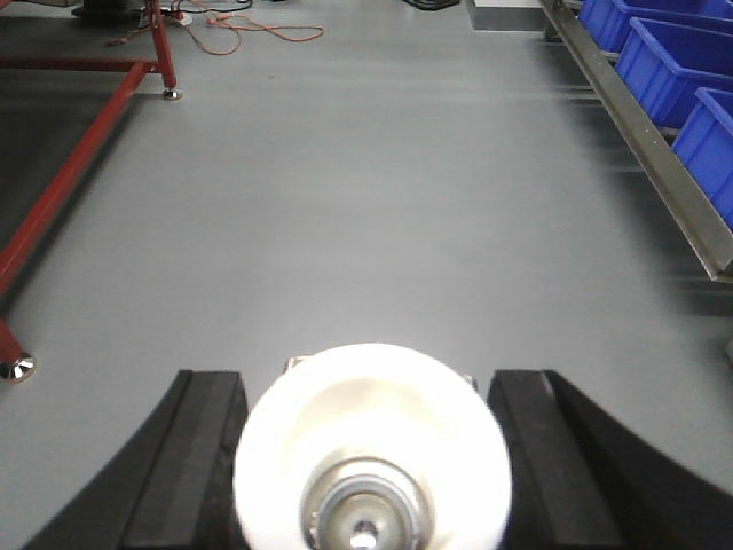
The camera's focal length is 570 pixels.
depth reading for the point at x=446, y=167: 1.96 m.
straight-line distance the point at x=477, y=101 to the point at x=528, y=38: 0.65 m.
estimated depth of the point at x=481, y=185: 1.90 m.
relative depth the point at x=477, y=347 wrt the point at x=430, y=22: -1.32 m.
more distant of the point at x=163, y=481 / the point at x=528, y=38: The point at x=528, y=38.
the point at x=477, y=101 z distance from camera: 2.27 m.
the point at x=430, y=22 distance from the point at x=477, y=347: 1.90 m.
